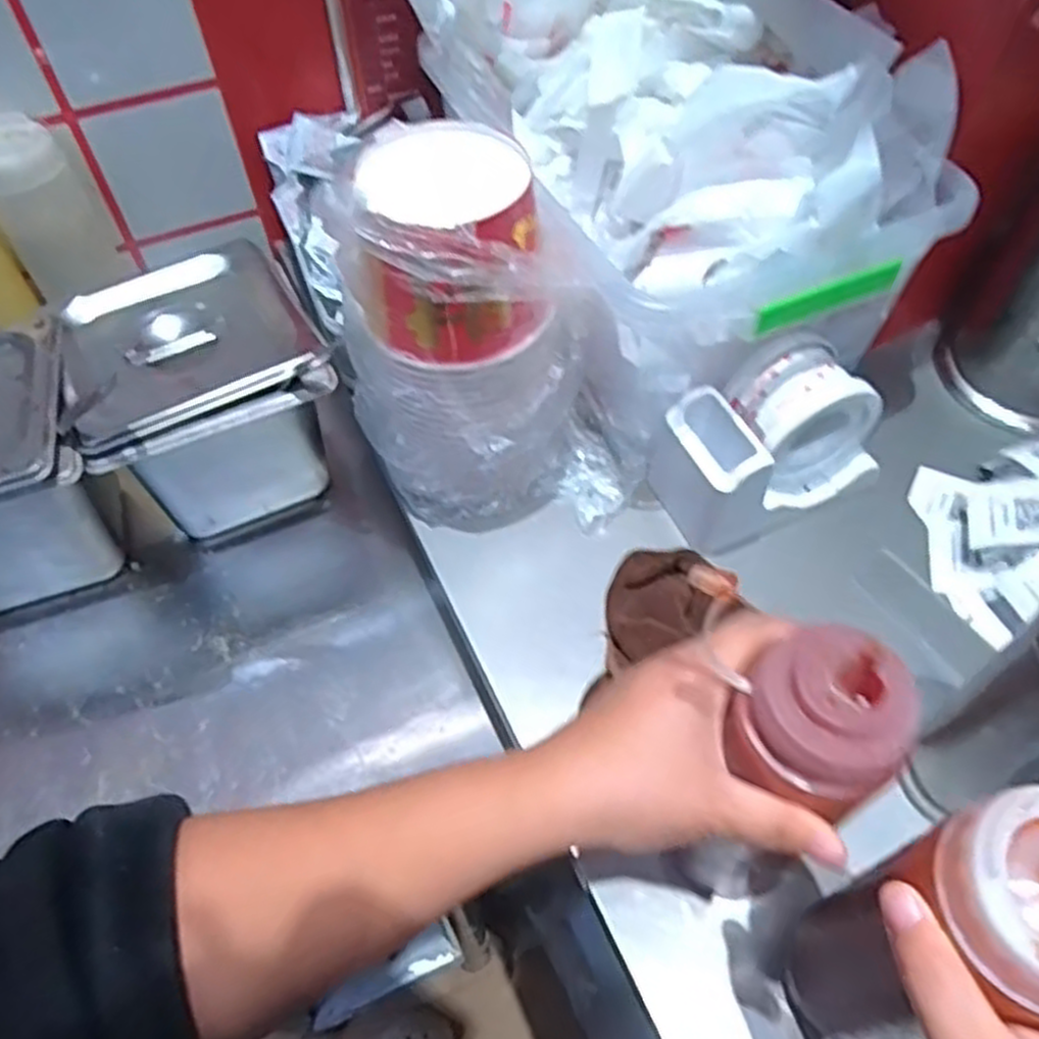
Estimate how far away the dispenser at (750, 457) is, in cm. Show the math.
Edge pixels: (661, 506), (865, 380)
Actual size ≈ 16.6 cm
Size in the image = sqrt((865 - 661)^2 + (506 - 380)^2) = 240 px
Focal length ≈ 820 px
Depth = focal length * actual size / size in the image = 820 * 16.6 / 240 = 56.7 cm
